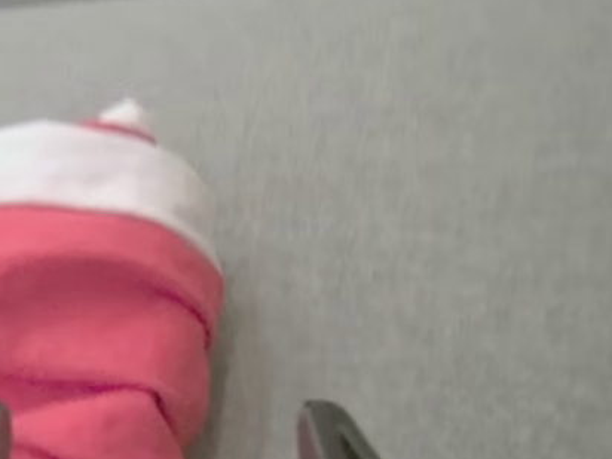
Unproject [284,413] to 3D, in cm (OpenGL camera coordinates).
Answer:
(-0.5, -4.5, -17.8)

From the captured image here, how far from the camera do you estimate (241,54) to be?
300 mm

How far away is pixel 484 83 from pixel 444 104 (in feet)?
0.055

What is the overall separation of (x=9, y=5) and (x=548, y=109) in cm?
39.4

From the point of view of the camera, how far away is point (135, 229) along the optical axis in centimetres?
16.3

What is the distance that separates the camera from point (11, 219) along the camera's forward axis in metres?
0.157

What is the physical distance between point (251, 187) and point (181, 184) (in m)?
0.056

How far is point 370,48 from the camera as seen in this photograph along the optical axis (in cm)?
29.3

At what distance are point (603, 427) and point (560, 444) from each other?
0.42 inches

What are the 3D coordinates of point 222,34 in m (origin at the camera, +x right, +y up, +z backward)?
(-0.035, 0.078, -0.315)

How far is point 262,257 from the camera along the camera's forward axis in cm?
21.5

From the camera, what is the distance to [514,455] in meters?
0.169

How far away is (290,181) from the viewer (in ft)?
0.778

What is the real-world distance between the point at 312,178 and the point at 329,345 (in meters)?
0.064

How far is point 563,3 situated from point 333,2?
8.5cm

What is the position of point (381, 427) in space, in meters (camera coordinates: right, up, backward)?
(0.018, -0.046, -0.175)

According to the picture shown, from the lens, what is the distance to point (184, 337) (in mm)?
158

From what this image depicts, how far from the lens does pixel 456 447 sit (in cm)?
17.1
